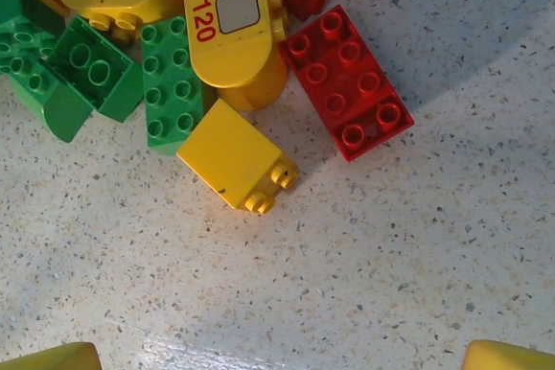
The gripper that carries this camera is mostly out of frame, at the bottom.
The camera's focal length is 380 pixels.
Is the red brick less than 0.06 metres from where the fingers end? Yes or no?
no

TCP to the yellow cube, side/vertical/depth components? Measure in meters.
In the end effector's own frame, reaching the yellow cube takes a move of 0.021 metres left, 0.025 metres up and 0.086 metres forward.

